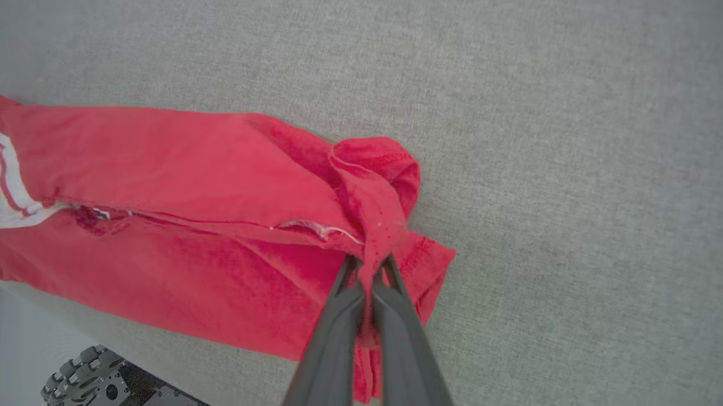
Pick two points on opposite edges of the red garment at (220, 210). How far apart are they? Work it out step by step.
Real span ≈ 14.3 cm
Edge pixels: (197, 336), (238, 114)
Span in pixels = sqrt((238 - 197)^2 + (336 - 114)^2) = 226 px
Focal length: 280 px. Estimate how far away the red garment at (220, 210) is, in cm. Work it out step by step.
Depth = focal length * real span / span in pixels = 280 * 14.3 / 226 = 17.7 cm
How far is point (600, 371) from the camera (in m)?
0.143
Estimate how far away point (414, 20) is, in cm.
17.8
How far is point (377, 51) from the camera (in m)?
0.178
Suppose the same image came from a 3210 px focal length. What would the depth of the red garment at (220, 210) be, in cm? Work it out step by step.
Depth = focal length * real span / span in pixels = 3210 * 14.3 / 226 = 203.1 cm
